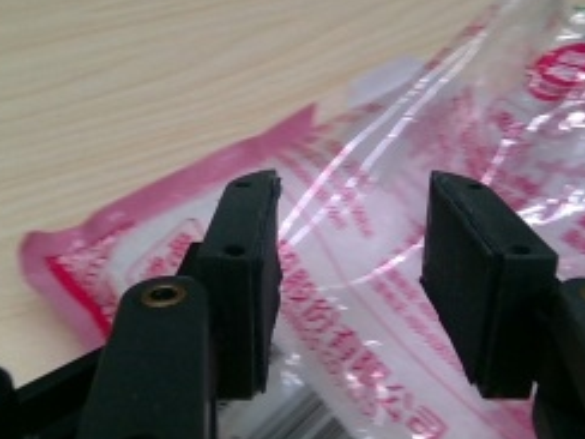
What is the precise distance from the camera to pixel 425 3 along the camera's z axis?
29.0 centimetres

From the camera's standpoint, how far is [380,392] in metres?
0.12

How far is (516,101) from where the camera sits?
6.33 inches

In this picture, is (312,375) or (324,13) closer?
(312,375)

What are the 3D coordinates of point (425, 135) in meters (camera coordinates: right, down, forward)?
(0.038, -0.024, 0.145)

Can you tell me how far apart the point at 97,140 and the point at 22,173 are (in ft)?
0.10

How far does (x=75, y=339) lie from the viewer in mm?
161

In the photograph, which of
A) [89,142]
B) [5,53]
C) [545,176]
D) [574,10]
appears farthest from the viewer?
[5,53]

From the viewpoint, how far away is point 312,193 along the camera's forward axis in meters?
0.13

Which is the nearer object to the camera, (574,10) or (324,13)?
(574,10)

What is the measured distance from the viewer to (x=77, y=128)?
21.8 cm

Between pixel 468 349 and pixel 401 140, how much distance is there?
7.1 centimetres

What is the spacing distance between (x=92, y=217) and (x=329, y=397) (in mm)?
100

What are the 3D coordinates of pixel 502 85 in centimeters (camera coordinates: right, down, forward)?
(6.6, -4.2, 16.0)

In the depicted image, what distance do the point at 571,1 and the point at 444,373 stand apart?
0.901 feet

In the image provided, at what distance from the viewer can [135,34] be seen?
0.26 m

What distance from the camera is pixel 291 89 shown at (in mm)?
238

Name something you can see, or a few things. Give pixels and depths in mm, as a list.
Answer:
- bag [531, 169]: 153 mm
